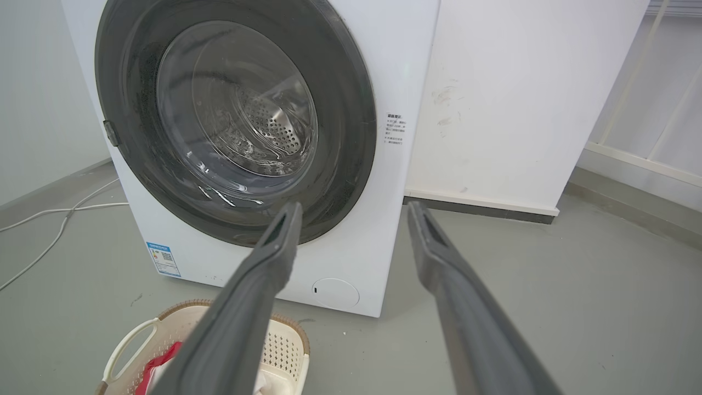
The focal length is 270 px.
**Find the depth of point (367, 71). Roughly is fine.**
0.36 meters.

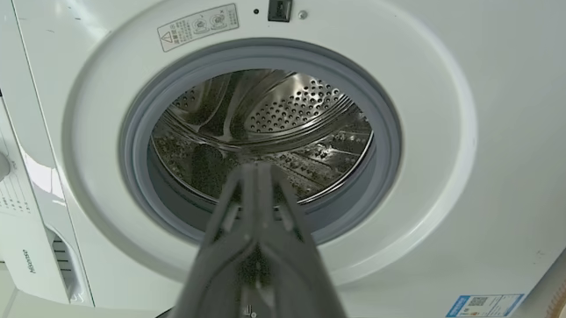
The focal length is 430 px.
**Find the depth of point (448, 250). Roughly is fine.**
0.64 meters.

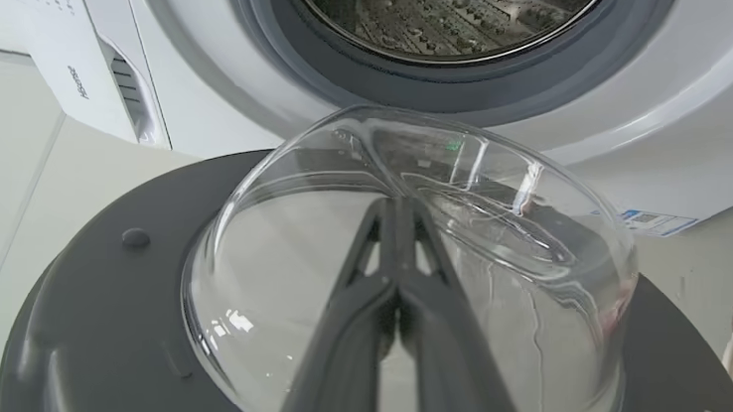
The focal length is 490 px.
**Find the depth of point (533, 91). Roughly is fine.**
0.48 meters.

